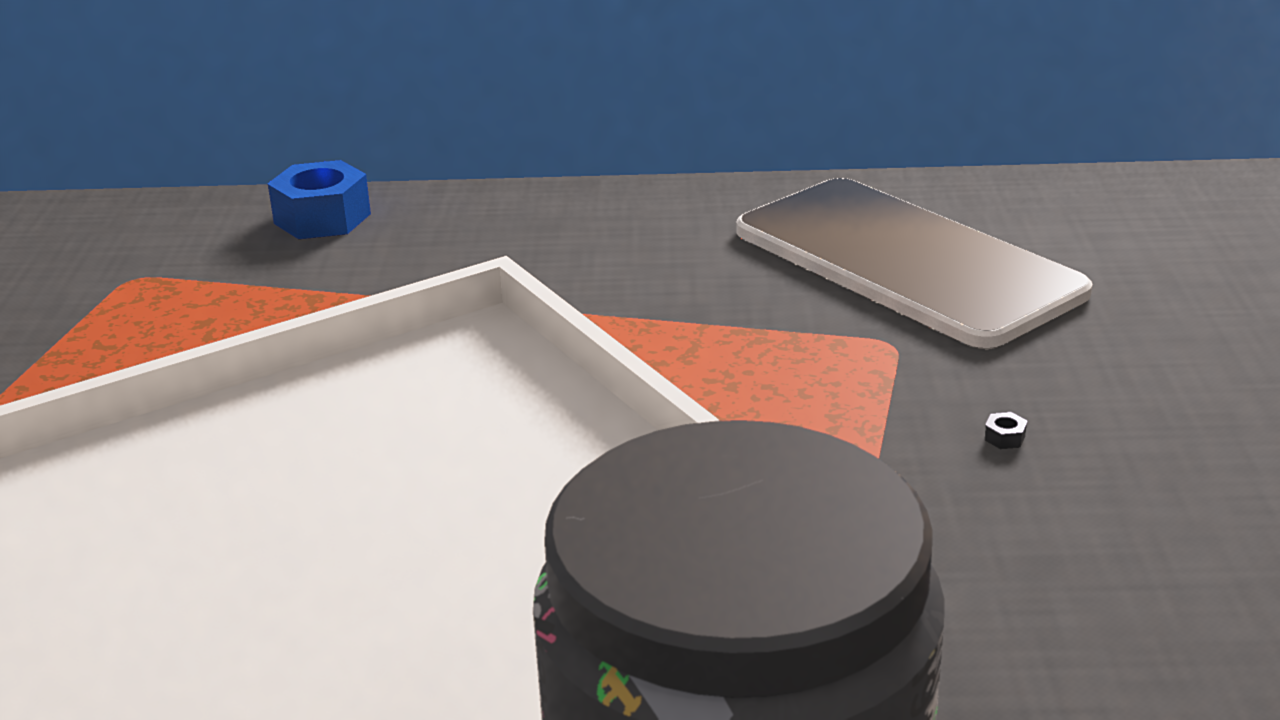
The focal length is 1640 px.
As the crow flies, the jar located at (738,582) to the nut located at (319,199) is 45 centimeters.
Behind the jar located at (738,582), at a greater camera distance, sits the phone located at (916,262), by 36 centimeters.
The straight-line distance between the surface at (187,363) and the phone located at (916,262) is 30 centimeters.
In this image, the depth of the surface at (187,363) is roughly 61 centimeters.
